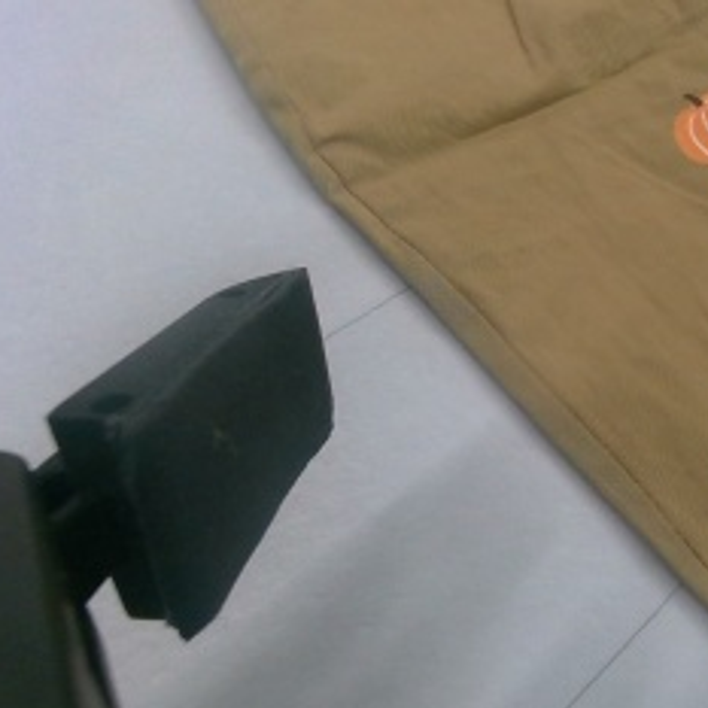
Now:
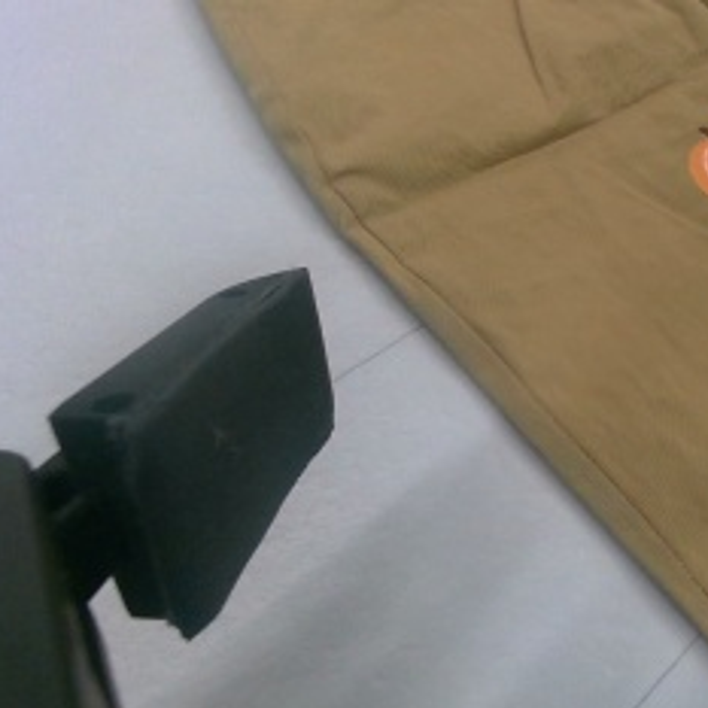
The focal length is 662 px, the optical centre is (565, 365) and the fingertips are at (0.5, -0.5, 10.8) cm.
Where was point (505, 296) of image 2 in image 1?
[489, 258]
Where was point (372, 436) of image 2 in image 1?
[365, 406]
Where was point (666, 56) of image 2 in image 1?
[652, 23]
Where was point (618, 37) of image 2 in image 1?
[603, 6]
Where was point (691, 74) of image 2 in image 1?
[676, 41]
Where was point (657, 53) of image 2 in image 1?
[643, 21]
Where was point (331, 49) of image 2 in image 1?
[317, 18]
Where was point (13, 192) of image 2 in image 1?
[7, 166]
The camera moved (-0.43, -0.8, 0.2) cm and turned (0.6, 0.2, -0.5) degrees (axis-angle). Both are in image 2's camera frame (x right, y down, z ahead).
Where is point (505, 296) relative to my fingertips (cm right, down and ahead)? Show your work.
In image 1: (489, 258)
Lens distortion: small
Corrected for the turn = (489, 258) rotated by (-0.6, -0.2, 0.5) degrees = (488, 264)
Shift in y = 264 − 296 = -32 px
Pixels from centre = 264 − 365 = -101 px
Depth = (focal length × move down − pixels from centre × move ahead) / shift = (662 × (-0.8) − (-101) × 0.2) / (-32) = (-529.6 − (-20.2)) / (-32) = -509.4 / (-32) = 15.9 cm
Right of the camera = (x − centre x) × depth / focal length = (505 − 565) × 15.9 / 662 = -1.4 cm
Down from the camera = (y − centre y) × depth / focal length = (296 − 365) × 15.9 / 662 = -1.7 cm
From the fingertips = (right, down, depth) − fingertips = (-1.4, -1.7, 15.9) − (0.5, -0.5, 10.8) = (-1.9, -1.2, 5.1) cm
Is that point where the fingertips would close? no
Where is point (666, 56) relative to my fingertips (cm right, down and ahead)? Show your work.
In image 1: (652, 23)
Lens distortion: small
Corrected for the turn = (652, 23) rotated by (-0.6, -0.2, 0.5) degrees = (652, 33)
Shift in y = 33 − 56 = -23 px
Pixels from centre = 33 − 365 = -332 px
Depth = (focal length × move down − pixels from centre × move ahead) / shift = (662 × (-0.8) − (-332) × 0.2) / (-23) = (-529.6 − (-66.4)) / (-23) = -463.2 / (-23) = 20.1 cm
Right of the camera = (x − centre x) × depth / focal length = (666 − 565) × 20.1 / 662 = 3.1 cm
Down from the camera = (y − centre y) × depth / focal length = (56 − 365) × 20.1 / 662 = -9.4 cm
From the fingertips = (right, down, depth) − fingertips = (3.1, -9.4, 20.1) − (0.5, -0.5, 10.8) = (2.6, -8.9, 9.3) cm
Is that point where the fingertips would close? no
